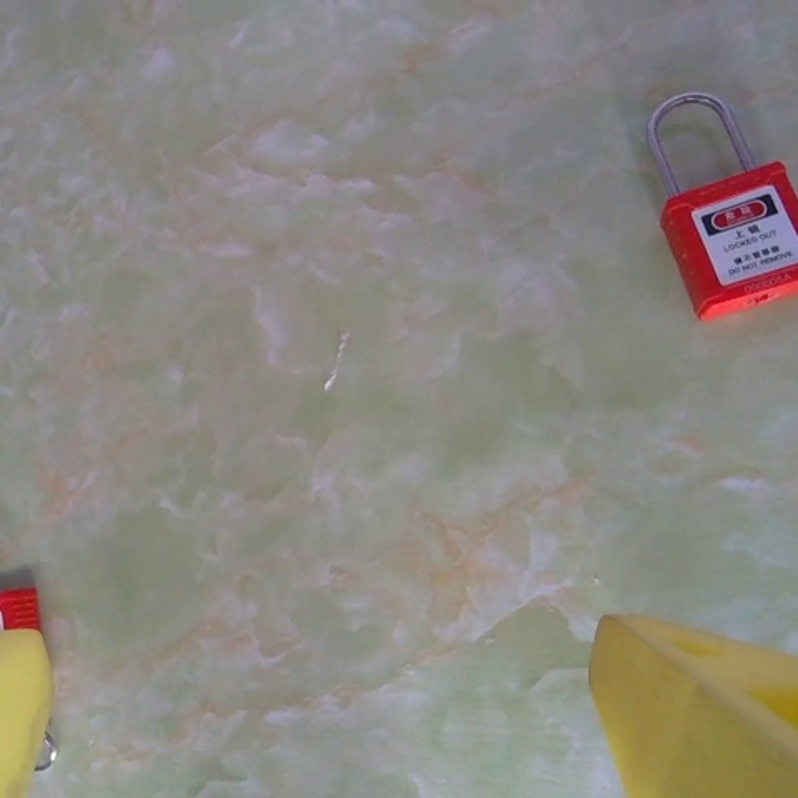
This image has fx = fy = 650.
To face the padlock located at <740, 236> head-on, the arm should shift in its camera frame up.
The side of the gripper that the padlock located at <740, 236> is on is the right.
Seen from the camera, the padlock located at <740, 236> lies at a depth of 228 millimeters.
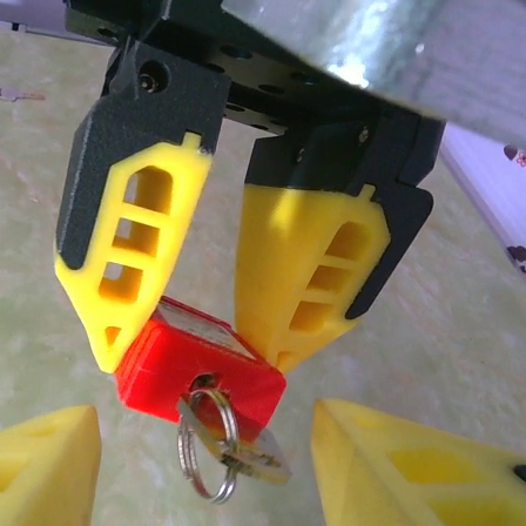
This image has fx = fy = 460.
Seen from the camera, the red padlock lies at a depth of 105 millimeters.
